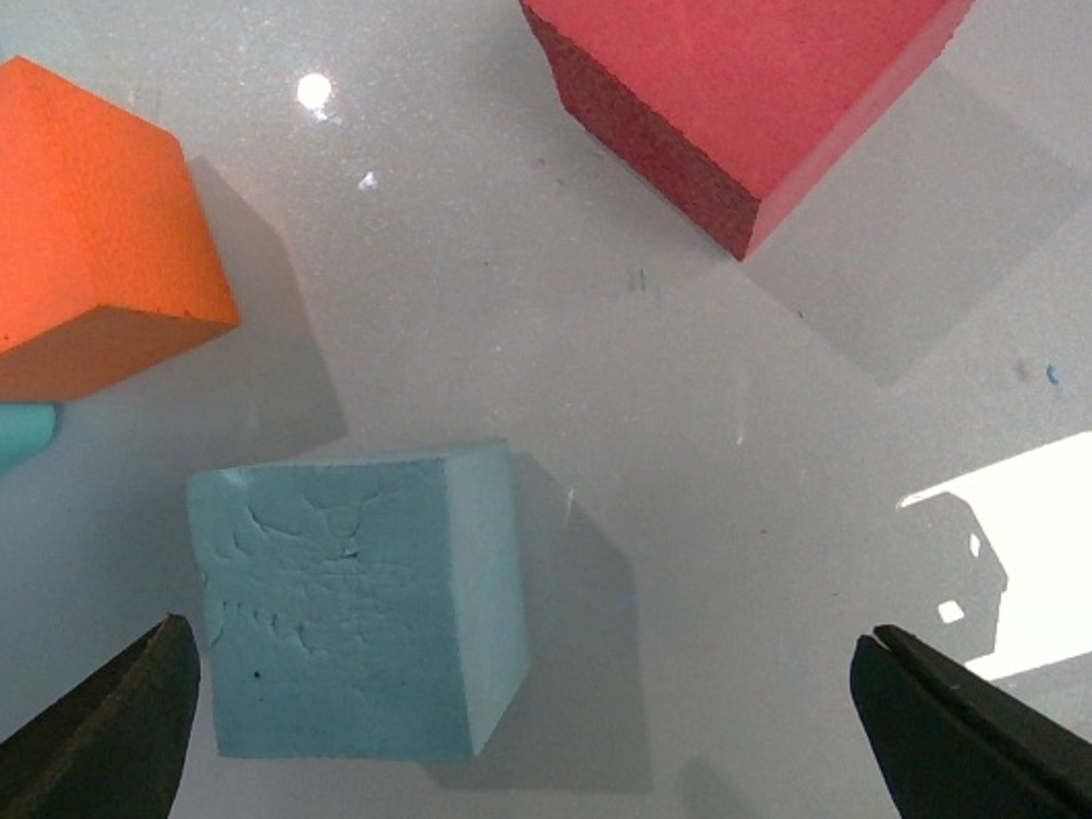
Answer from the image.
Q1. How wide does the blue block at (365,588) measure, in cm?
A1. The blue block at (365,588) has a width of 7.4 centimeters.

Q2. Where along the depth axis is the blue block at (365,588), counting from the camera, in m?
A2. The distance from the camera to the blue block at (365,588) is 0.161 meters.

